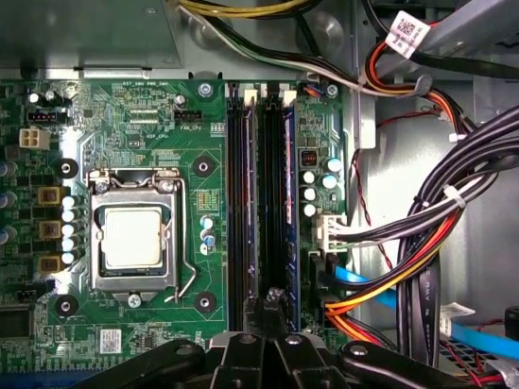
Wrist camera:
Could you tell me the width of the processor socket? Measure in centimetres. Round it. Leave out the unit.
3
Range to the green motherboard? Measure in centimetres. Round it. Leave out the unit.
21
